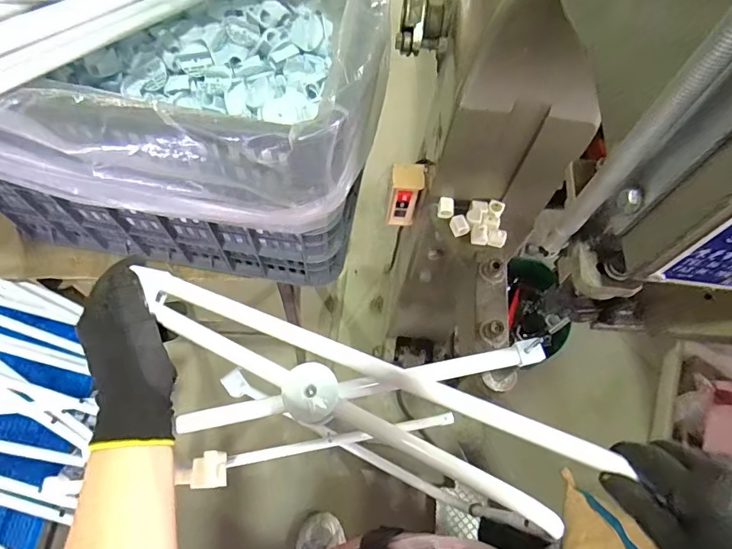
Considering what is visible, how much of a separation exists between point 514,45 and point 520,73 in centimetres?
3.0

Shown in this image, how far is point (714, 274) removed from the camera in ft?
0.60

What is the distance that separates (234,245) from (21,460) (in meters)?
0.55

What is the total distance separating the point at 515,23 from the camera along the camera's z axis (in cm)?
41.6

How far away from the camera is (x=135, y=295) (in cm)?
37.7

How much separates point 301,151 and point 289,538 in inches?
46.66

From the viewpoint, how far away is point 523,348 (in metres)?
0.41

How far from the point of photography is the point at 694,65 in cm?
14.9

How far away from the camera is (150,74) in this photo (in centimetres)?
67.9

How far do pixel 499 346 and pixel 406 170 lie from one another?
1.027ft

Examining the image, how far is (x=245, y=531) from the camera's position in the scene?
4.065 ft

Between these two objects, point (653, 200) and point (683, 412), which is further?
point (683, 412)

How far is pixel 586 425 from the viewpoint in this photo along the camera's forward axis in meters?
1.49

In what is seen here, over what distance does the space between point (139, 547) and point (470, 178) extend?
531 mm

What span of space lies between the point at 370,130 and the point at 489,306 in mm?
308

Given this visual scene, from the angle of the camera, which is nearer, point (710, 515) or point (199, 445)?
point (710, 515)

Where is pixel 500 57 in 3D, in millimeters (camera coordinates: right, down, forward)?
(131, -211, 447)

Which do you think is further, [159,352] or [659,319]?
[159,352]

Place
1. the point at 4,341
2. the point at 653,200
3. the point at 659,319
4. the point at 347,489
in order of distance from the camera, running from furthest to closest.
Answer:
1. the point at 347,489
2. the point at 4,341
3. the point at 659,319
4. the point at 653,200

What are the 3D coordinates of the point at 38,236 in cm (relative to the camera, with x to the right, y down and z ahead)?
(-60.1, -6.9, 84.5)

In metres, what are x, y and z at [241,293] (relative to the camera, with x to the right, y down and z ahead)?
(-0.353, 0.055, 1.305)

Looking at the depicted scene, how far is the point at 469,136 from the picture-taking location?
539mm

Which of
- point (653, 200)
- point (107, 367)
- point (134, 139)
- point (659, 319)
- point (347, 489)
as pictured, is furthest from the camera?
point (347, 489)
